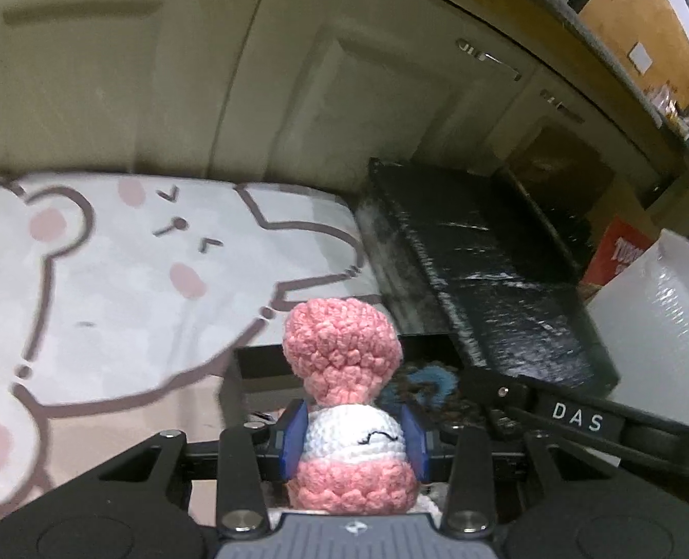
Operator: What's the camera depth reading for the bear-print cloth located at <125, 278>?
Robot: 30.9cm
Operator: What's the camera depth reading for the point at <302, 35>?
Robot: 32.8cm
Operator: What's the camera depth reading for the point at <328, 370>?
Robot: 14.5cm
Operator: What's the camera depth reading for the point at <104, 385>?
Robot: 24.0cm
Operator: What's the camera depth reading for the point at <137, 492>?
Robot: 6.0cm
Operator: What's the camera depth reading for the point at <190, 42>?
Robot: 29.8cm
Operator: The point at <201, 203>: more than 20cm from the lens or not?
Robot: yes
Operator: How much is the distance from the bear-print cloth located at <125, 278> to the point at <81, 339>?
Robot: 7.4cm
